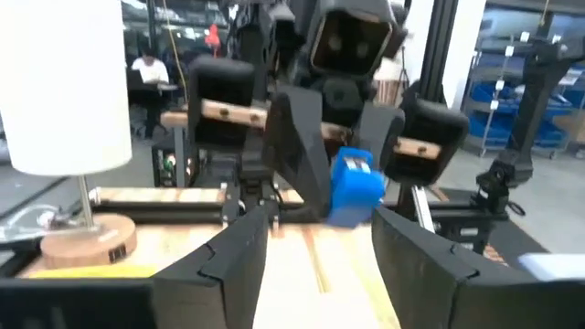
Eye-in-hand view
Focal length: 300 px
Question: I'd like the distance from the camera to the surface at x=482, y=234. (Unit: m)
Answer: 0.73

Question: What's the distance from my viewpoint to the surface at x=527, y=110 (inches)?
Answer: 25

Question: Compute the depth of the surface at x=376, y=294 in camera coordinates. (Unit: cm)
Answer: 47

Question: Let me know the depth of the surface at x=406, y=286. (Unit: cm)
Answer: 8

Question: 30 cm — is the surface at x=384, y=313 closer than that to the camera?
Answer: nope

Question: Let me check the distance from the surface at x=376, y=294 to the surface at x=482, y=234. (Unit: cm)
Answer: 42

